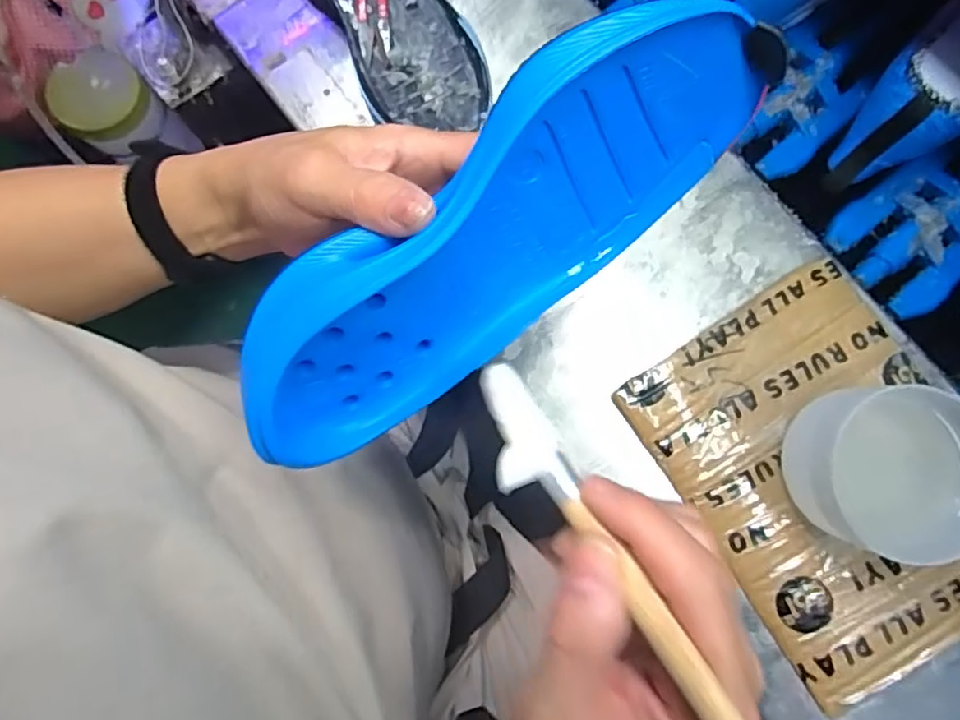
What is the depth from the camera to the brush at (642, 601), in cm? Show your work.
Edges: (480, 371), (709, 719)
Physical span across the view ≈ 13.1 cm
Apparent span = √((709 − 480)² + (719 − 371)²) = 417 px
Focal length ≈ 630 px
Distance = focal length × physical span / apparent span = 630 × 13.1 / 417 = 19.8 cm
